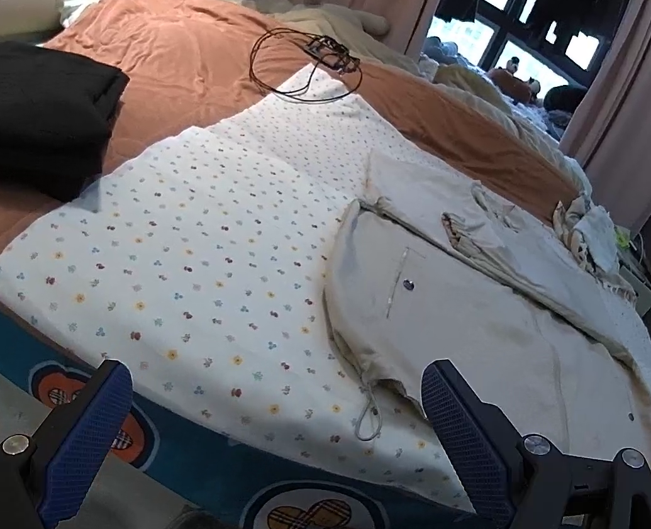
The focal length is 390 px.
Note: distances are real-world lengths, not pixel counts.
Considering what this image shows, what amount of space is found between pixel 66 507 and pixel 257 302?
264 mm

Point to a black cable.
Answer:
(302, 59)

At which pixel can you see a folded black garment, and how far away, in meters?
(0, 119), 0.234 meters

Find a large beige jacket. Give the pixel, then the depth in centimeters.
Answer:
(471, 297), 47.0 centimeters

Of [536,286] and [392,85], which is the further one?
[392,85]

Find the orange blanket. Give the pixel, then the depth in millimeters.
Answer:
(183, 62), 701 millimeters

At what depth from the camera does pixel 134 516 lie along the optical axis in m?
0.474

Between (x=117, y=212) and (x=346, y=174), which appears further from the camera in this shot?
(x=346, y=174)

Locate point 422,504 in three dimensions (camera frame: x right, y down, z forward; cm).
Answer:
(10.8, 24.5, 33.4)

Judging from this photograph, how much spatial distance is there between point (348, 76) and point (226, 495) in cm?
96.0

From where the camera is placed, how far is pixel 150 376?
9.49 inches

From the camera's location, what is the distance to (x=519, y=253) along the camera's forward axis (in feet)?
2.301

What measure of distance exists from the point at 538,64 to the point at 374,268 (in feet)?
8.966

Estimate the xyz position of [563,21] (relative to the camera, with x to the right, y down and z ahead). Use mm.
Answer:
(1440, -1364, 1582)

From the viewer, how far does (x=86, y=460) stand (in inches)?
2.75

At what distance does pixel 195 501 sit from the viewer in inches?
14.21

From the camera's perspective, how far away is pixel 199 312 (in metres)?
0.281

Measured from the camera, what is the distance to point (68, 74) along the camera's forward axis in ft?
1.195

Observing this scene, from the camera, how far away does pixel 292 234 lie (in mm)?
423

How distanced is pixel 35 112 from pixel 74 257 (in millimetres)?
152

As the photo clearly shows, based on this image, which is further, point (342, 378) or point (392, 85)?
point (392, 85)
